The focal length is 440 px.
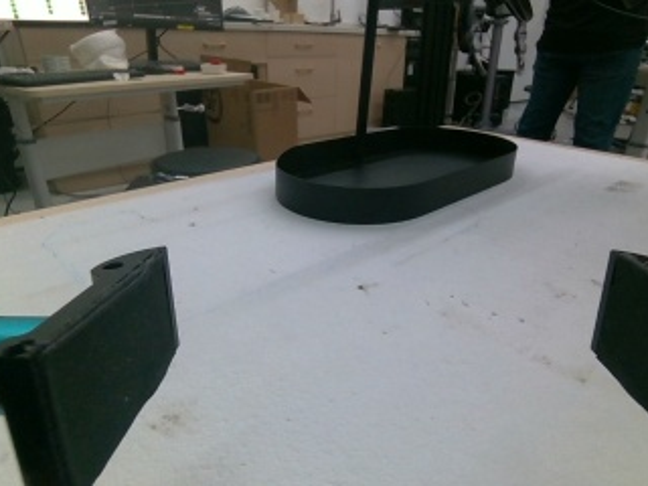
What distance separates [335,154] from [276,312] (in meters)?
0.282

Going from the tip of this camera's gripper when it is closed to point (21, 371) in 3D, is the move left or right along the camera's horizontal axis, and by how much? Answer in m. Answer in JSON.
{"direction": "left", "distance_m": 0.050}

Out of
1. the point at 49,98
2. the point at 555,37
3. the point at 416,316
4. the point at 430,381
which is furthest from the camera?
the point at 555,37

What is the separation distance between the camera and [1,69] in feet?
4.637

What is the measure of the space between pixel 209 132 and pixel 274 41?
66.3 cm

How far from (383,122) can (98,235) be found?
3.102 meters

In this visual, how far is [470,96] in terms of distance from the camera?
3083 mm

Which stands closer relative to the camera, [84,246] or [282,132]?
[84,246]

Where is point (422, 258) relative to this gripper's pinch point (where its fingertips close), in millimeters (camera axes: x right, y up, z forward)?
(52, -3, 182)

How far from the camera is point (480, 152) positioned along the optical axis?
0.530 metres

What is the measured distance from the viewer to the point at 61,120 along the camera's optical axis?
6.523 ft

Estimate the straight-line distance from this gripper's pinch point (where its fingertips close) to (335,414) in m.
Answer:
0.085

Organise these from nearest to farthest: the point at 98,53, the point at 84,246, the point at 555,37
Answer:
the point at 84,246 → the point at 555,37 → the point at 98,53

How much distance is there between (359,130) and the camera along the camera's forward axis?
48.8cm

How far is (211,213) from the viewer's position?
36.6cm

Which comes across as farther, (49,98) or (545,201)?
(49,98)

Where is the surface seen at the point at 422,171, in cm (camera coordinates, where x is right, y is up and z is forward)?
(10.8, 7.9, 48.1)

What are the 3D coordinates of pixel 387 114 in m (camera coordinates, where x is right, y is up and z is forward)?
(0.464, 0.931, 3.168)

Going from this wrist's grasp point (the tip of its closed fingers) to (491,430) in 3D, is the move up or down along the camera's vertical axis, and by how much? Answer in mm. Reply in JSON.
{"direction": "down", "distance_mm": 64}

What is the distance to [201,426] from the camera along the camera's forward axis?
168 millimetres

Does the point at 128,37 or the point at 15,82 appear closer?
the point at 15,82

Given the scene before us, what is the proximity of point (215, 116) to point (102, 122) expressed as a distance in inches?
24.59

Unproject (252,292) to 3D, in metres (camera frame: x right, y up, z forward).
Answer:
(-0.041, -0.029, 0.255)

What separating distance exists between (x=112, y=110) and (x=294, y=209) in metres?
2.030

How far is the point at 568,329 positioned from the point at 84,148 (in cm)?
192.1

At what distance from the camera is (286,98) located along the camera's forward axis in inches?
94.13

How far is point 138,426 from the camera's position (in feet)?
0.551
